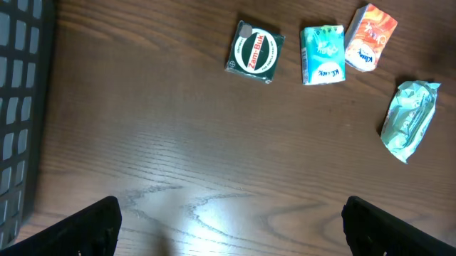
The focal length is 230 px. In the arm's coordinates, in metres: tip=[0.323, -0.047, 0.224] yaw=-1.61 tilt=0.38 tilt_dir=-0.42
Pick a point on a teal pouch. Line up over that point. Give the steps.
Teal pouch: at (412, 107)
Going straight down, the gripper lands at: (204, 134)
Gap right in the image ≈ 0.309 m
Gap up in the image ≈ 0.044 m
Image right, in the arm's axes = (cos(yaw), sin(yaw)) = (cos(-1.61), sin(-1.61)) = (-0.039, -0.999)
Image up, in the arm's axes = (-sin(yaw), cos(yaw)) = (0.999, -0.039)
Move = gap right × image right + gap up × image up = 0.309 × (-0.039, -0.999) + 0.044 × (0.999, -0.039) = (0.032, -0.310) m
Goal = tip + move = (0.323, -0.047) + (0.032, -0.310) = (0.355, -0.357) m
Distance to move = √(0.032² + (-0.310)²) = 0.312 m
Lined up before the move (within 0.02 m)? 0.312 ≥ 0.02, so no
